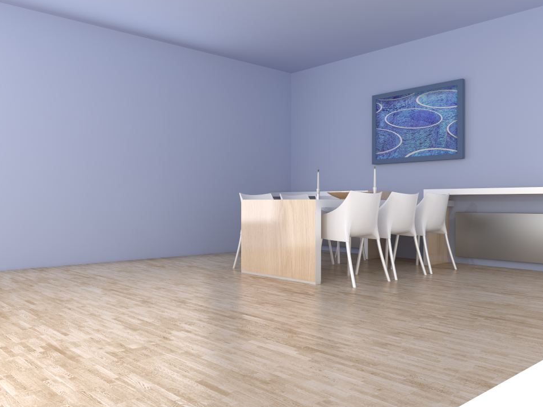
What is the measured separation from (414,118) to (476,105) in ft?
2.48

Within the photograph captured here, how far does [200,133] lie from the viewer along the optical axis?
263 inches

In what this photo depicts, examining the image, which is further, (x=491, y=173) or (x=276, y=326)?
(x=491, y=173)

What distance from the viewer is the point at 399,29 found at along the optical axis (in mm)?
5780

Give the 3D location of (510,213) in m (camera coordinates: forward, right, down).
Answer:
(5.23, 2.50, 0.10)

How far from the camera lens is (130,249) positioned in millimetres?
6028

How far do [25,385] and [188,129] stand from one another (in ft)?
16.2

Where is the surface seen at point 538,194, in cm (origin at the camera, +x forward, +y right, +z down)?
(510, 273, -9)

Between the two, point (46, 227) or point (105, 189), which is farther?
point (105, 189)

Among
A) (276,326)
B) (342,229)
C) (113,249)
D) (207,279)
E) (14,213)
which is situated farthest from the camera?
(113,249)

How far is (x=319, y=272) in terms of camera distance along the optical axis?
4265 mm

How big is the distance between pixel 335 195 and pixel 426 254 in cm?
108

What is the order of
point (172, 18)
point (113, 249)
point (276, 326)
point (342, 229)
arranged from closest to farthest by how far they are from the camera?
point (276, 326) → point (342, 229) → point (172, 18) → point (113, 249)

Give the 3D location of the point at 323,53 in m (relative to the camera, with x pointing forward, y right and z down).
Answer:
(6.72, 0.70, -2.02)

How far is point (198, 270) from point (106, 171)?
1.73 meters

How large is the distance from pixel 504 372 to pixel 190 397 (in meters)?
1.26

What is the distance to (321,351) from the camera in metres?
2.33

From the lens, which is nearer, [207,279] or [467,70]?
[207,279]

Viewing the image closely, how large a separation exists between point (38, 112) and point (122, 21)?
4.45 ft

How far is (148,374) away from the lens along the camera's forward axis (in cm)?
203

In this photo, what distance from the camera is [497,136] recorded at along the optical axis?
5.41 m

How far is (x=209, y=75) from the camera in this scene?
22.2 feet

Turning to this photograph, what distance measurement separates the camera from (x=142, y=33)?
600 centimetres
